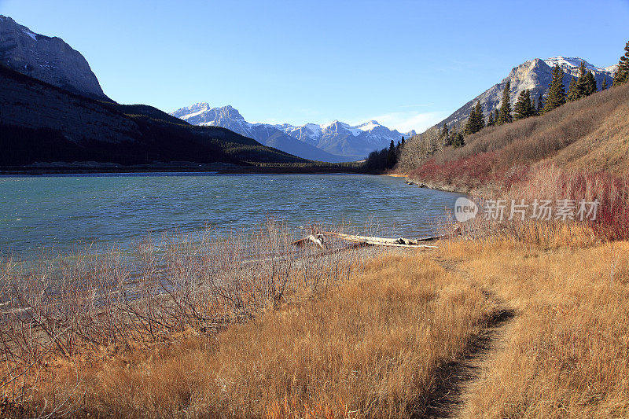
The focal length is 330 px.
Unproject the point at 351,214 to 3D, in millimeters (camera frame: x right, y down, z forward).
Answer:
(3220, 407, 28672)

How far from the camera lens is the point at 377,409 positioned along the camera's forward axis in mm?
3773

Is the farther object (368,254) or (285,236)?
(368,254)

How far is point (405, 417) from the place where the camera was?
12.5ft

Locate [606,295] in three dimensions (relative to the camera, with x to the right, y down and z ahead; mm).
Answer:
(5477, 1607, 6234)

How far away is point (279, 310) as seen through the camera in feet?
25.2

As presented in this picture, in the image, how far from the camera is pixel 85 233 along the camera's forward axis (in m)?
19.6

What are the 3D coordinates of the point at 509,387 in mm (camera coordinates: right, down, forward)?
(2383, 2167, 4055)

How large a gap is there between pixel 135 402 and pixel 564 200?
604 inches

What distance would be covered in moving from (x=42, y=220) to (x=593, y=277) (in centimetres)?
3047

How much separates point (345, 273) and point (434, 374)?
17.4ft

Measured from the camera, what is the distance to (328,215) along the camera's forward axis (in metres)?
27.2

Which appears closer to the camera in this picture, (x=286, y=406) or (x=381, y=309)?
(x=286, y=406)

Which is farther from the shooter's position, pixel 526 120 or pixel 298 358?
pixel 526 120

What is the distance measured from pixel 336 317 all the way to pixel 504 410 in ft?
10.2

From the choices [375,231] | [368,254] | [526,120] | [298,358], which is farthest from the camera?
[526,120]

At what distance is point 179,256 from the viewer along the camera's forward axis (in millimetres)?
9180

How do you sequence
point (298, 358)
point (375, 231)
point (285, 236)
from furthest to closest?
point (375, 231) > point (285, 236) > point (298, 358)

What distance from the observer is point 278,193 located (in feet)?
162

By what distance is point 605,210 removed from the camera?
39.3 ft

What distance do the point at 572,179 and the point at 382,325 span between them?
1291 centimetres

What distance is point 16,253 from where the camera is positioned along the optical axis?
49.3 ft

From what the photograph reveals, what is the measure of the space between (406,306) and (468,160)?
53.9m
